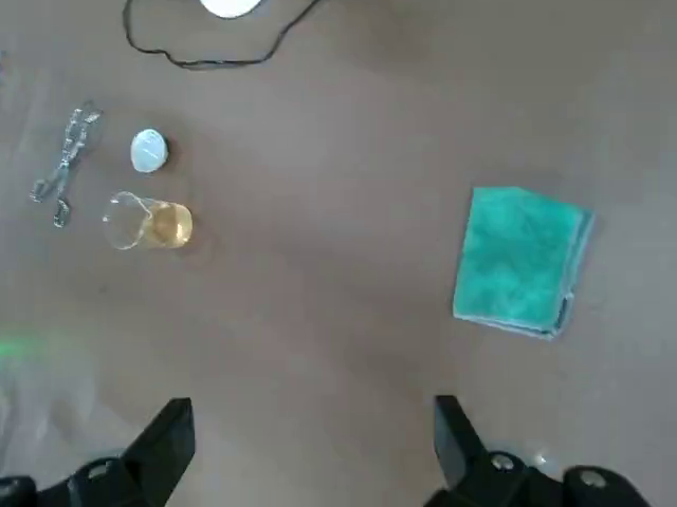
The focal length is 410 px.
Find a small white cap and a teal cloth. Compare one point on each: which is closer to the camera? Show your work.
Small white cap: at (149, 145), depth ≈ 63.7 cm
Teal cloth: at (525, 242), depth ≈ 42.5 cm
Compare the depths: 42.5 < 63.7
Closer to the camera: teal cloth
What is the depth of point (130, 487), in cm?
8.3
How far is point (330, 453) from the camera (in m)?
0.529
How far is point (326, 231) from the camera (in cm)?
53.8
